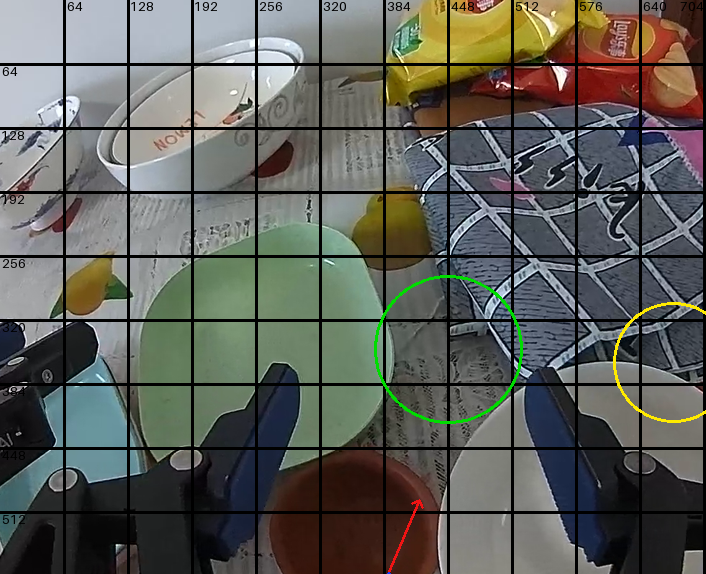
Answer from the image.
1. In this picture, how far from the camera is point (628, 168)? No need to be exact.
22 cm
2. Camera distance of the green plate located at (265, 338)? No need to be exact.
26 cm
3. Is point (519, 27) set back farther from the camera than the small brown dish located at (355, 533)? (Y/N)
Y
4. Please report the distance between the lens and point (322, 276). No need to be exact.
27 cm
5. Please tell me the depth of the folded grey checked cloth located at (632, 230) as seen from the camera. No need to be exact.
21 cm
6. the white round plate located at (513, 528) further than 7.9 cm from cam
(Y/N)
Y
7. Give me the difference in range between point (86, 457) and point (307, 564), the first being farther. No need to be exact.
6 cm
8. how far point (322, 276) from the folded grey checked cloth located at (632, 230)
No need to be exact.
18 cm
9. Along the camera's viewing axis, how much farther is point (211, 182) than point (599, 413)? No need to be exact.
17 cm
